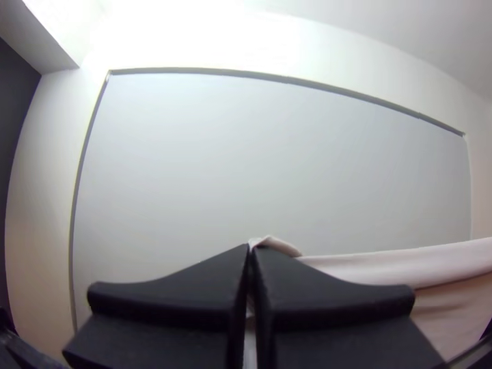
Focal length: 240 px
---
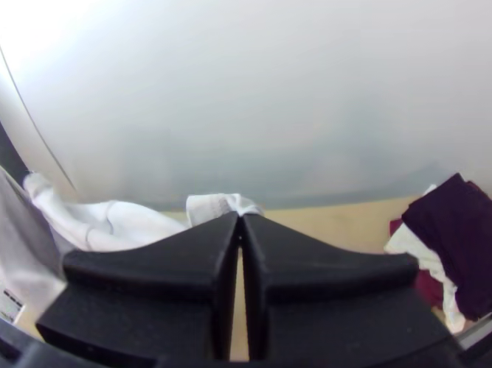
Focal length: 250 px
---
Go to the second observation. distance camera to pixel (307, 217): 572 millimeters
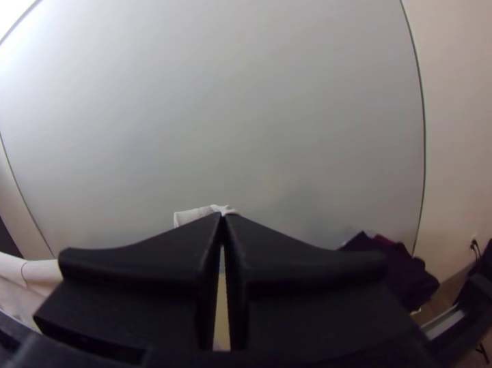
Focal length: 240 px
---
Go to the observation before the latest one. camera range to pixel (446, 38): 342 millimeters
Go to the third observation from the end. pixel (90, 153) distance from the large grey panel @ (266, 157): 730 millimeters
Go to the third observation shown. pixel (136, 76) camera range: 612 millimeters
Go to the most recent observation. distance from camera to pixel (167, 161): 716 millimeters
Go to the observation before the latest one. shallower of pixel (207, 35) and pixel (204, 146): pixel (207, 35)
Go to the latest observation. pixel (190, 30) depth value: 555 millimeters
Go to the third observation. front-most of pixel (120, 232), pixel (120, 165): pixel (120, 165)
